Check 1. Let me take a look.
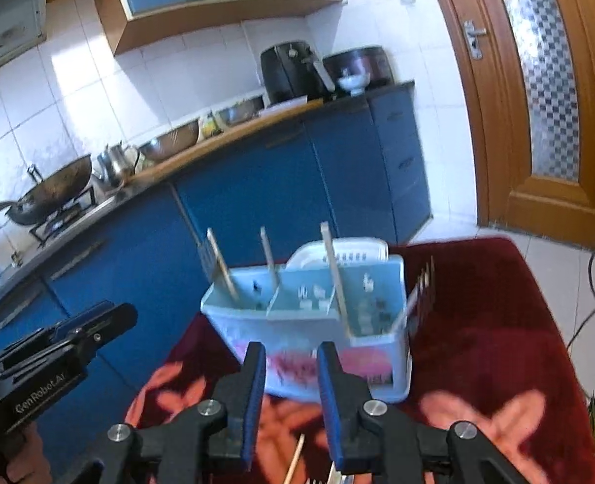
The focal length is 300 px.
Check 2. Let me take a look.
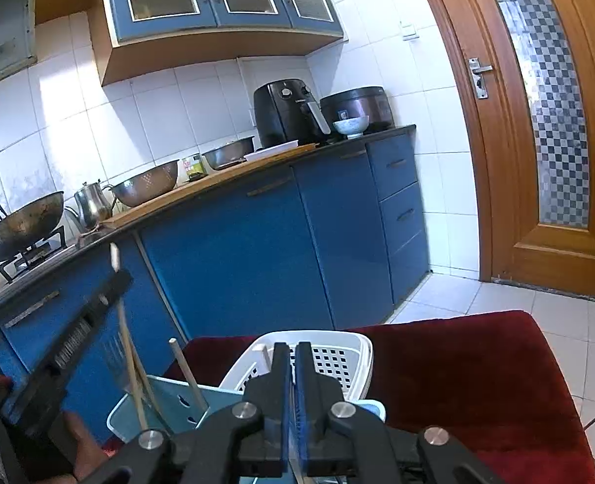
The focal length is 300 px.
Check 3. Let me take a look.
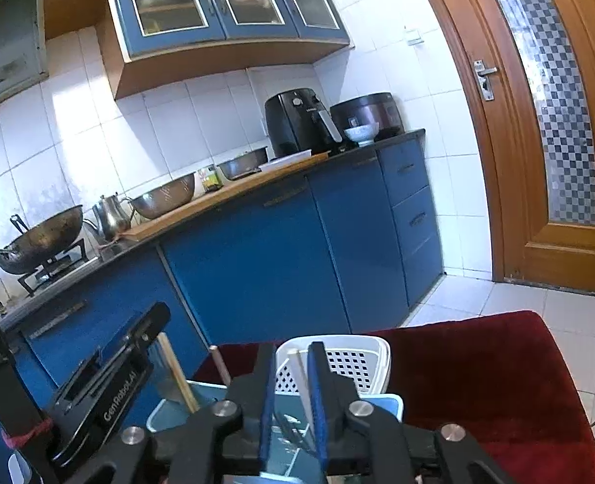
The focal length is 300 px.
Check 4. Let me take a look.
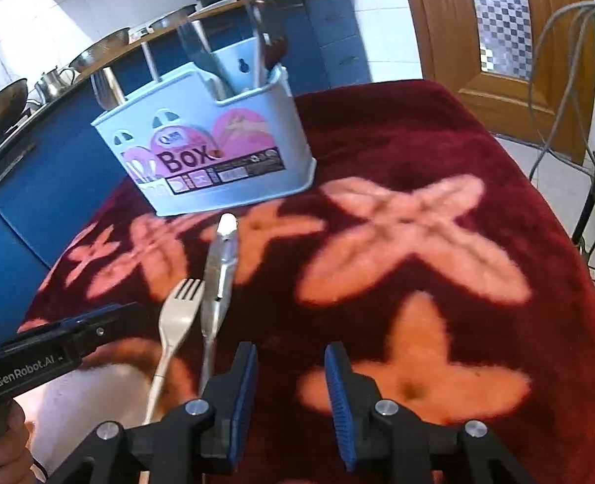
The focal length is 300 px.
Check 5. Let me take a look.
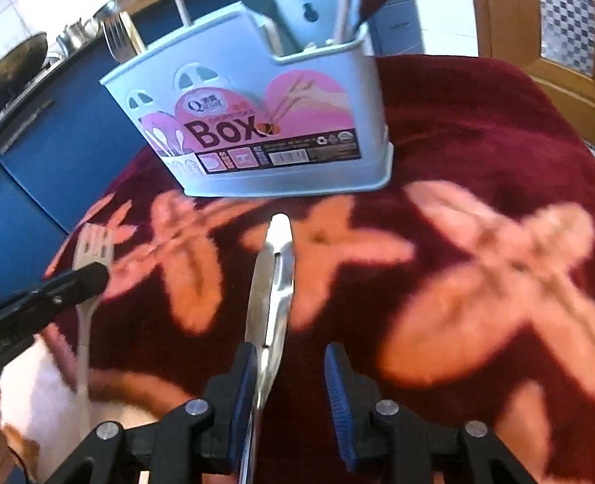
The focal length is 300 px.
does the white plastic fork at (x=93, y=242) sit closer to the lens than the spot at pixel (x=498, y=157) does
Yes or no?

no

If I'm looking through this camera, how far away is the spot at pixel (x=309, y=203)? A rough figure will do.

0.21m

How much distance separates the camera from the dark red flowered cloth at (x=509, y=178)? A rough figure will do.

0.17m

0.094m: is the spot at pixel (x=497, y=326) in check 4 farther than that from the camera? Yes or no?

yes

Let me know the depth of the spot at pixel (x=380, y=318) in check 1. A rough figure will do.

0.29m

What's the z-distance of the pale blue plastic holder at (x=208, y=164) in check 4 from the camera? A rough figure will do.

0.26m

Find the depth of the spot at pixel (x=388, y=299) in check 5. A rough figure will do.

0.14m

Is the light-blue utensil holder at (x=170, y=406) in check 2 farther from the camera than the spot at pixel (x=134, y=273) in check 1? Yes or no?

no

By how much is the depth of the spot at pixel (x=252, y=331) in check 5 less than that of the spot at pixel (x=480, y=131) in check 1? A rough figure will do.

1.04m

